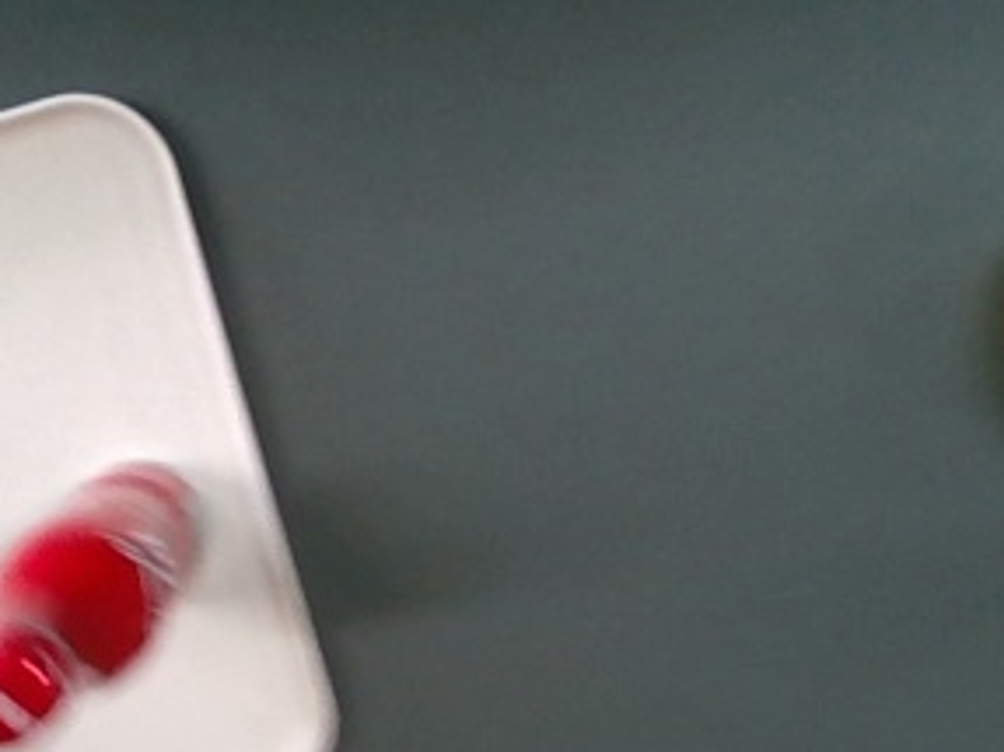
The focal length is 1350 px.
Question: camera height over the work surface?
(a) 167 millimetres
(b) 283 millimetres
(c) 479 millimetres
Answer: c

